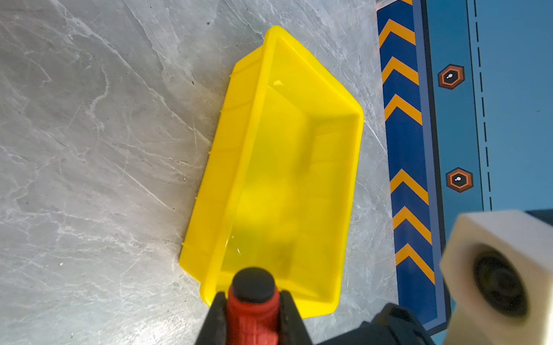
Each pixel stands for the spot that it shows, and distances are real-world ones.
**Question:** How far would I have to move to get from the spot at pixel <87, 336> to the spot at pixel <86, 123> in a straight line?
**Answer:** about 160 millimetres

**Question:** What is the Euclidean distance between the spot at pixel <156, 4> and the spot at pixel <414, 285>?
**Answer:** about 717 millimetres

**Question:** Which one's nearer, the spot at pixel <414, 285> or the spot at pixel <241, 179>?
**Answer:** the spot at pixel <241, 179>

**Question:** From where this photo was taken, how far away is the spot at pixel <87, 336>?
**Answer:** about 190 millimetres

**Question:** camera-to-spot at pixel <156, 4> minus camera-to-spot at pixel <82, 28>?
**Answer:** about 41 millimetres

